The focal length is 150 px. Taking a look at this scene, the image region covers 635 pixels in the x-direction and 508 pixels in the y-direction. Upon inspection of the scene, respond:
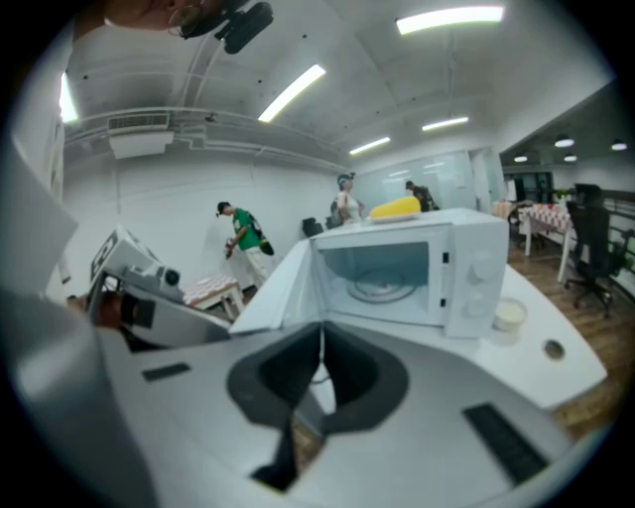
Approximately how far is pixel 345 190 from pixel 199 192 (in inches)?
100.93

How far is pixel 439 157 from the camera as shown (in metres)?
3.396

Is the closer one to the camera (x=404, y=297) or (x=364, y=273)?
(x=404, y=297)

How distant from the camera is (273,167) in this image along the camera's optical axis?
341.1 cm

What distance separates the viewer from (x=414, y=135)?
11.775 ft

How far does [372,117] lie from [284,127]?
9.463 ft

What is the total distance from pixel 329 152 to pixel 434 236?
5815 mm

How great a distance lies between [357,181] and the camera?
17.710 feet

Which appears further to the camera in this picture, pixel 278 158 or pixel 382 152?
pixel 382 152

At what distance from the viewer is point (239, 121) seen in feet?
7.390

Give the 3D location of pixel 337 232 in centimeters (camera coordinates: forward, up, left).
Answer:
(41.2, 4.7, -4.7)

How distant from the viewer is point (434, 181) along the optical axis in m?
3.727

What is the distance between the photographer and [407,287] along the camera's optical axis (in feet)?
1.390

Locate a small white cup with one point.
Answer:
(509, 314)

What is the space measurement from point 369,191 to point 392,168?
1.178m

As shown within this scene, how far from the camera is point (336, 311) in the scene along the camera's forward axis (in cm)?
44.8

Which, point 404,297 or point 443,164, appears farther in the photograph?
point 443,164

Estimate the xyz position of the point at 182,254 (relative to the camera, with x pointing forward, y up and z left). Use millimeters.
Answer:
(1962, -81, 2313)
